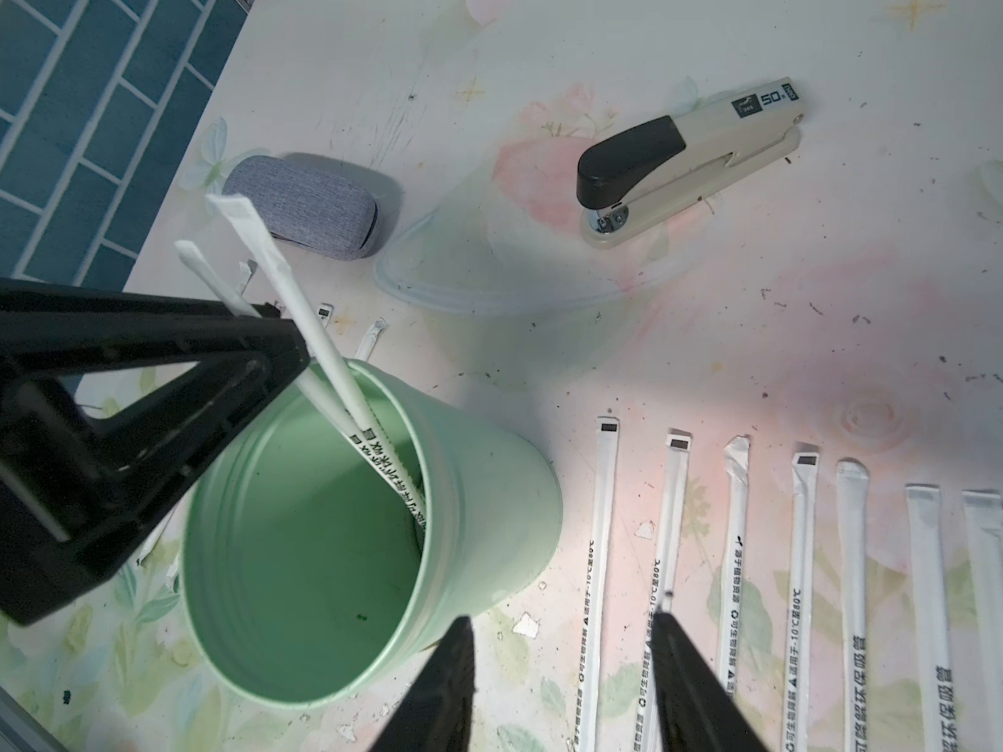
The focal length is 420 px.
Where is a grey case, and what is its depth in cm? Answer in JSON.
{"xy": [317, 210], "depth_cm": 34.8}
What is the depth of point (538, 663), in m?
0.262
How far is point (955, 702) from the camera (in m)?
0.209
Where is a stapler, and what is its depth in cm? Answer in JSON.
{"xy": [673, 160], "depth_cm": 26.2}
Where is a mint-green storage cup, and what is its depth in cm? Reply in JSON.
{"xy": [317, 597], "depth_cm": 19.2}
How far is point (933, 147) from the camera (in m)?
0.268
